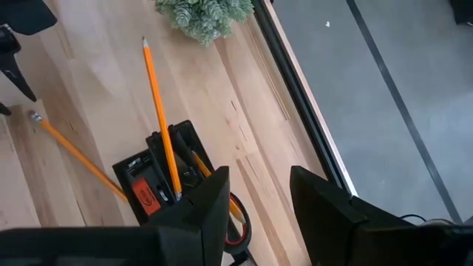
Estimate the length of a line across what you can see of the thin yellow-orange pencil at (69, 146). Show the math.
Real span ~ 17.2 cm
Edges: (30, 111), (127, 199)
Apparent span = sqrt((127 - 30)**2 + (199 - 111)**2) = 131 px
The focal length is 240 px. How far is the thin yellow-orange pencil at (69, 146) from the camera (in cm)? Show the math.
Depth = focal length * real span / apparent span = 240 * 17.2 / 131 = 31.5 cm
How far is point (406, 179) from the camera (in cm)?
145.7
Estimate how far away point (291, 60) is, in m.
0.427
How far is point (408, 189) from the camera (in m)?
1.447
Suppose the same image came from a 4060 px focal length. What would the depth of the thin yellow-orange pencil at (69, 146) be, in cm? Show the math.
Depth = focal length * real span / apparent span = 4060 * 17.2 / 131 = 533.1 cm
